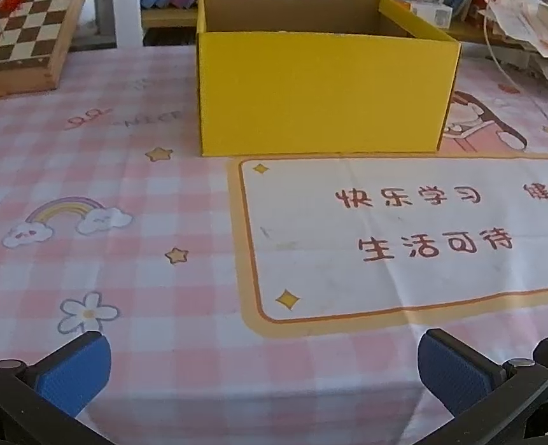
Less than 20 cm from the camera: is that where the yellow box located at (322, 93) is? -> no
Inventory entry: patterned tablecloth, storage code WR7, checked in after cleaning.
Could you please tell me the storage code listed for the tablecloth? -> WR7
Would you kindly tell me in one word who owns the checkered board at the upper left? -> Unknown
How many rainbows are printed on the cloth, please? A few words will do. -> One rainbow
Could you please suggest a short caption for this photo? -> Open box on a patterned tablecloth
